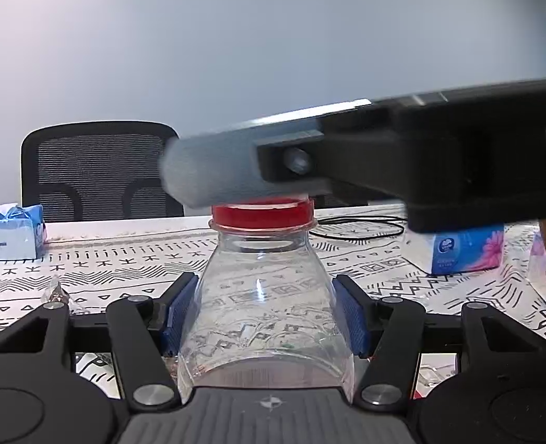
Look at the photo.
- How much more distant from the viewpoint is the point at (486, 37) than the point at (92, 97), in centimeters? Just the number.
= 79.2
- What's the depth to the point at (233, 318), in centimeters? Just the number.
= 10.6
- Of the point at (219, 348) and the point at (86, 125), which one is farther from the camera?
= point at (86, 125)
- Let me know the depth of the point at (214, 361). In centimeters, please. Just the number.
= 10.2
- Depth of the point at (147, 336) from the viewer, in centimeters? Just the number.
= 8.5
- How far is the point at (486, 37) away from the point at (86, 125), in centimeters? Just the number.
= 277.0
